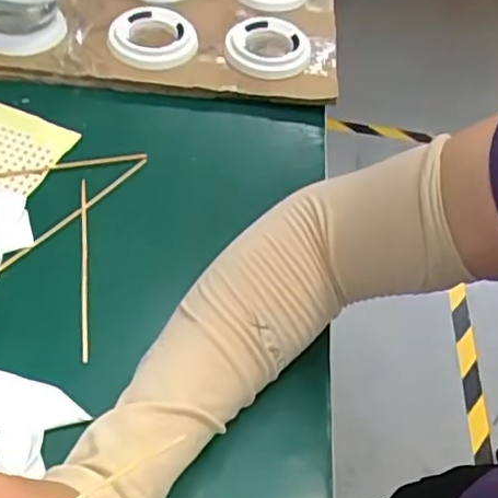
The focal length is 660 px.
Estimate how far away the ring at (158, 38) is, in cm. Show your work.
Opposite edges: (106, 39), (198, 39)
Physical size ≈ 7.5 cm
Size in pixels = 198 - 106 = 92 px
Distance = focal length · physical size / size in pixels = 660 · 7.5 / 92 = 53.8 cm
